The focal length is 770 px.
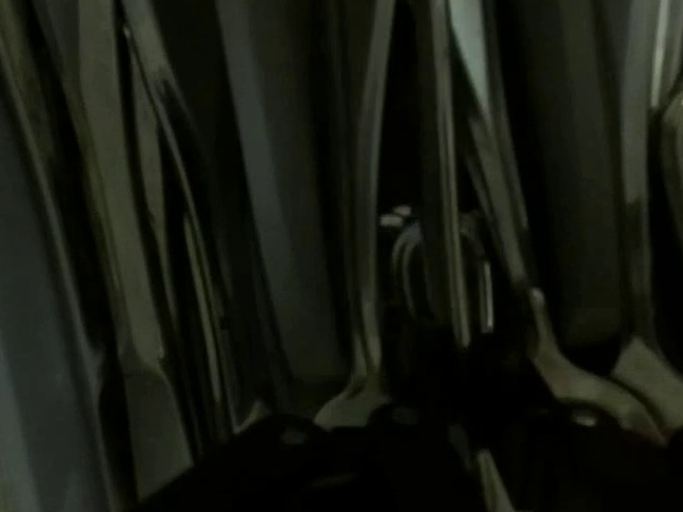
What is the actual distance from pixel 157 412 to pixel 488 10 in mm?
117

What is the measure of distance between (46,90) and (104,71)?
16 mm

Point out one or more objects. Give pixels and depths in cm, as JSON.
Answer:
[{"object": "thin handle", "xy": [442, 132], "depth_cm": 16.8}, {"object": "fork", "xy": [407, 258], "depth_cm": 17.7}]

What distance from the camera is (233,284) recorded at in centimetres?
18.2

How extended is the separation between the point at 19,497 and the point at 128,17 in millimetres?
109

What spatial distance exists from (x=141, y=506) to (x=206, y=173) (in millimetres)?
96

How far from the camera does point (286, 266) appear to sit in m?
0.171

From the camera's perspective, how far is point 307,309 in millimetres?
176

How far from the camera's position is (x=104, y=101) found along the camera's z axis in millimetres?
175

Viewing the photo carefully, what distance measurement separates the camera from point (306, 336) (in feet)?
0.584

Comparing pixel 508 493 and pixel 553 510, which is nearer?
pixel 553 510

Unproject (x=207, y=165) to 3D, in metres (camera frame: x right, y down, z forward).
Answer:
(-0.032, -0.021, 0.181)

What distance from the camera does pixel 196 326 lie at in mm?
182

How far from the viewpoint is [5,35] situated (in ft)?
0.570

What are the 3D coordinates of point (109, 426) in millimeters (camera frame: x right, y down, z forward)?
(-56, 41, 183)

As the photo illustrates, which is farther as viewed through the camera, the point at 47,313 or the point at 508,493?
the point at 47,313

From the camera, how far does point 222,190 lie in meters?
0.182

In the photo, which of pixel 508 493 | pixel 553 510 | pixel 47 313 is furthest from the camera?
pixel 47 313
